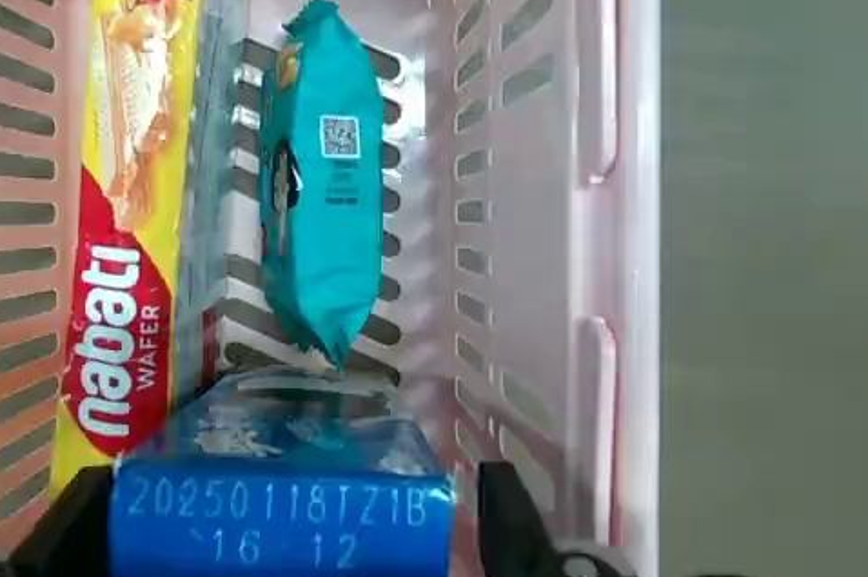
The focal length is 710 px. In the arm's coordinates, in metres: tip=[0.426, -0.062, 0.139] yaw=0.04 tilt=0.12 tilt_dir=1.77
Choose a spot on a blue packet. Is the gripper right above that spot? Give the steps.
Blue packet: pixel (282, 547)
Spot straight below the gripper: (303, 475)
Error right in the image: about -0.001 m
Error up in the image: about 0.002 m
Image right, in the arm's axes = (cos(yaw), sin(yaw)) = (cos(0.04), sin(0.04)) = (0.999, 0.040)
Image up, in the arm's axes = (-sin(yaw), cos(yaw)) = (-0.040, 0.999)
Move = error right * image right + error up * image up = -0.001 * (0.999, 0.040) + 0.002 * (-0.040, 0.999) = (-0.001, 0.002) m
Goal = tip + move = (0.426, -0.062) + (-0.001, 0.002) = (0.425, -0.060) m
Distance to move = sqrt((-0.001)^2 + 0.002^2) = 0.002 m
Lined up (within 0.02 m)? 0.002 < 0.02, so yes
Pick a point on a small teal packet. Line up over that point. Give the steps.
Small teal packet: pixel (322, 198)
Spot straight below the gripper: (303, 475)
Error right in the image: about 0.000 m
Error up in the image: about 0.065 m
Image right, in the arm's axes = (cos(yaw), sin(yaw)) = (cos(0.04), sin(0.04)) = (0.999, 0.040)
Image up, in the arm's axes = (-sin(yaw), cos(yaw)) = (-0.040, 0.999)
Move = error right * image right + error up * image up = 0.000 * (0.999, 0.040) + 0.065 * (-0.040, 0.999) = (-0.003, 0.065) m
Goal = tip + move = (0.426, -0.062) + (-0.003, 0.065) = (0.423, 0.003) m
Distance to move = sqrt((-0.003)^2 + 0.065^2) = 0.065 m
Lined up before moving (within 0.02 m)? 0.065 >= 0.02, so no
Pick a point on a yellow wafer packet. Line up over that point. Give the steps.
Yellow wafer packet: pixel (147, 155)
Spot straight below the gripper: (303, 475)
Error right in the image: about -0.046 m
Error up in the image: about 0.076 m
Image right, in the arm's axes = (cos(yaw), sin(yaw)) = (cos(0.04), sin(0.04)) = (0.999, 0.040)
Image up, in the arm's axes = (-sin(yaw), cos(yaw)) = (-0.040, 0.999)
Move = error right * image right + error up * image up = -0.046 * (0.999, 0.040) + 0.076 * (-0.040, 0.999) = (-0.049, 0.074) m
Goal = tip + move = (0.426, -0.062) + (-0.049, 0.074) = (0.377, 0.012) m
Distance to move = sqrt((-0.049)^2 + 0.074^2) = 0.089 m
Lined up before moving (within 0.02 m)? 0.089 >= 0.02, so no
